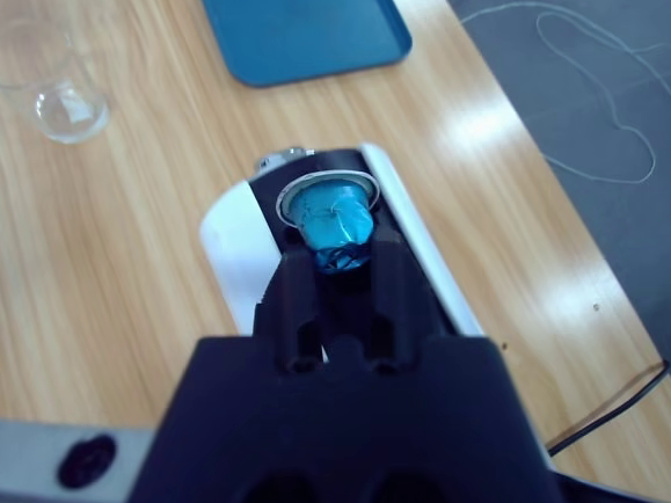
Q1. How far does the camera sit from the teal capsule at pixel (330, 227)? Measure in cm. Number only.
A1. 11.2

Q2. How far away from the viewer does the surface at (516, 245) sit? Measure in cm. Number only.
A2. 40.3

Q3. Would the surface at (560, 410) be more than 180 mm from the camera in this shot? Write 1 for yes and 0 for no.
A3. 1

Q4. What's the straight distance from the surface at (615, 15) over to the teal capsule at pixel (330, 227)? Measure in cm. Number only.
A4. 267.7

